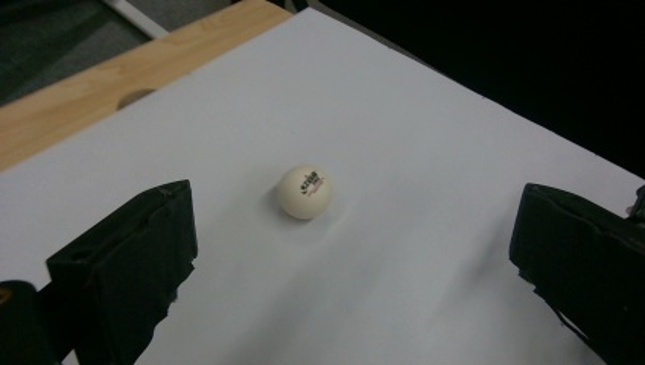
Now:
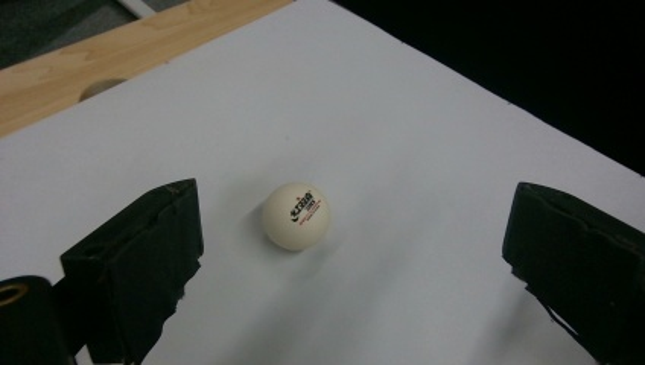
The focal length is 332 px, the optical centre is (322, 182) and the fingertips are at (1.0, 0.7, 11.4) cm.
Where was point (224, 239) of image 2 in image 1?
[246, 213]
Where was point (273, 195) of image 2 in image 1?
[285, 176]
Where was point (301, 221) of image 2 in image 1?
[309, 193]
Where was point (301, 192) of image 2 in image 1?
[308, 171]
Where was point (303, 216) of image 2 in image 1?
[310, 189]
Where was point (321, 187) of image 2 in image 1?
[325, 169]
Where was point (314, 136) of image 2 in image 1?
[316, 130]
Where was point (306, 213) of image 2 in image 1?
[312, 187]
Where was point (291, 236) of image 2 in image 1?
[301, 207]
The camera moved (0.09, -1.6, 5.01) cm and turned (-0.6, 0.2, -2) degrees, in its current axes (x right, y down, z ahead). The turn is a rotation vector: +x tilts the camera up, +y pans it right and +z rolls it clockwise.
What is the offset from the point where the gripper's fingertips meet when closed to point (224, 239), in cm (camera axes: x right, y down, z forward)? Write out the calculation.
Match in image 1: (246, 213)
Lens distortion: small
Without the rotation = (246, 213) rotated by (0.6, -0.2, 2) degrees = (244, 207)
Parallax in y = 207 - 239 = -32 px
Pixels from centre = 207 - 182 = 25 px
Depth = (focal length * move down - pixels from centre * move ahead) / parallax = (332 * (-1.6) - 25 * 5.01) / (-32) = (-531.2 - 125.25) / (-32) = -656.45 / (-32) = 20.5 cm
Right of the camera = (x - centre x) * depth / focal length = (224 - 322) * 20.5 / 332 = -6.1 cm
Down from the camera = (y - centre y) * depth / focal length = (239 - 182) * 20.5 / 332 = 3.5 cm
Offset = (right, down, depth) - fingertips = (-6.1, 3.5, 20.5) - (1.0, 0.7, 11.4) = (-7.1, 2.8, 9.1) cm
Between the fingers? no
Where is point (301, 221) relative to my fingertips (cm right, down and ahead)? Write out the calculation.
Match in image 1: (309, 193)
Lens distortion: small
Without the rotation = (309, 193) rotated by (0.6, -0.2, 2) degrees = (308, 189)
Parallax in y = 189 - 221 = -32 px
Pixels from centre = 189 - 182 = 7 px
Depth = (focal length * move down - pixels from centre * move ahead) / parallax = (332 * (-1.6) - 7 * 5.01) / (-32) = (-531.2 - 35.07) / (-32) = -566.27 / (-32) = 17.7 cm
Right of the camera = (x - centre x) * depth / focal length = (301 - 322) * 17.7 / 332 = -1.1 cm
Down from the camera = (y - centre y) * depth / focal length = (221 - 182) * 17.7 / 332 = 2.1 cm
Offset = (right, down, depth) - fingertips = (-1.1, 2.1, 17.7) - (1.0, 0.7, 11.4) = (-2.1, 1.4, 6.3) cm
Between the fingers? no
